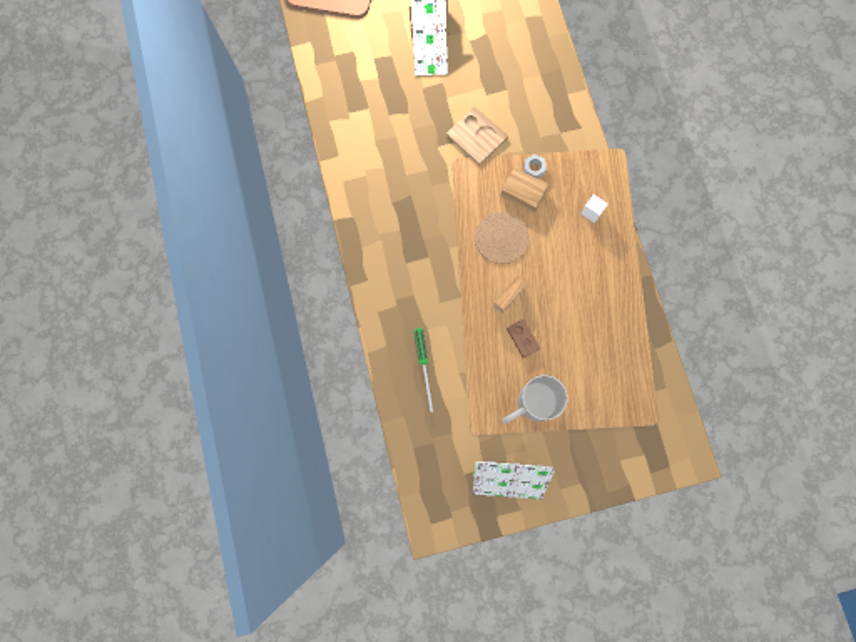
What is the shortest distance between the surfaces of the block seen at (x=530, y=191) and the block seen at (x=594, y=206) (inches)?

3.0 inches

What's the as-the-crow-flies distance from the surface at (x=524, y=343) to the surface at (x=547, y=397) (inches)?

4.1 inches

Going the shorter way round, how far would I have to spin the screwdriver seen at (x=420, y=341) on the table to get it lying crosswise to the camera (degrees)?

81 degrees

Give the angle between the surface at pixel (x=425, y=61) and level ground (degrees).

47 degrees

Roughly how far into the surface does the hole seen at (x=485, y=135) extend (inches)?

0.2 inches

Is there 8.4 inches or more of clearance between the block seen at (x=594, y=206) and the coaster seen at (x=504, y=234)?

no

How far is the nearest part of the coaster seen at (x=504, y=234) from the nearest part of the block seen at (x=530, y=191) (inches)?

0.9 inches

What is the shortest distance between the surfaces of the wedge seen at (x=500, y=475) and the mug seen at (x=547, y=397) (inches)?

2.6 inches

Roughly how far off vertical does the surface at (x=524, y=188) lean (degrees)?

89 degrees

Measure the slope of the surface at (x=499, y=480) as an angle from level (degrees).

68 degrees

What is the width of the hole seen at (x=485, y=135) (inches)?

1.6 inches

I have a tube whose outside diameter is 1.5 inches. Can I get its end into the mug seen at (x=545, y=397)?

yes

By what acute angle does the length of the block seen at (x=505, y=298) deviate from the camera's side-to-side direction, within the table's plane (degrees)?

49 degrees

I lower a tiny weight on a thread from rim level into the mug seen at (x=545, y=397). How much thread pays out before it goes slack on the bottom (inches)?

3.4 inches

